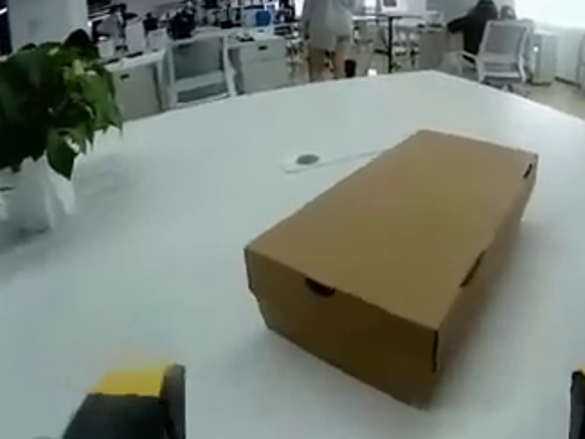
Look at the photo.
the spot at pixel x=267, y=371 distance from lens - 29.2 centimetres
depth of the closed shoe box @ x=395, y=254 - 24.8 centimetres
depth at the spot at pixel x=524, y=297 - 30.5 centimetres
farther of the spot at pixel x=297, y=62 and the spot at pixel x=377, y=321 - the spot at pixel x=297, y=62
